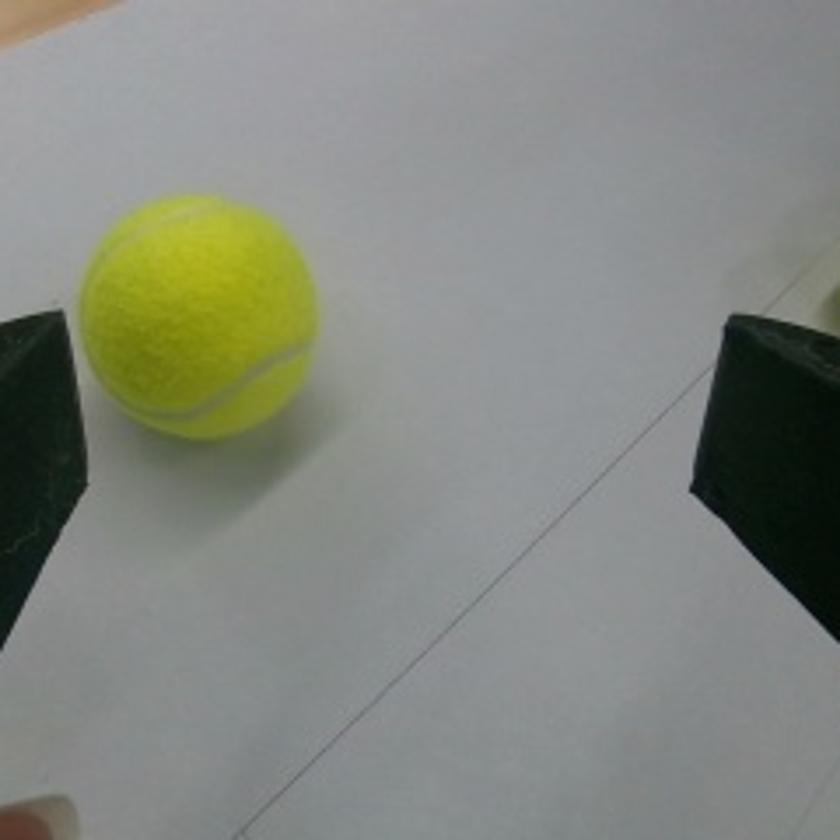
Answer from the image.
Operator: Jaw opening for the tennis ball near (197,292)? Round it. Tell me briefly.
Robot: Roughly 6 centimeters.
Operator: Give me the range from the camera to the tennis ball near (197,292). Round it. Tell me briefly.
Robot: Roughly 18 centimeters.
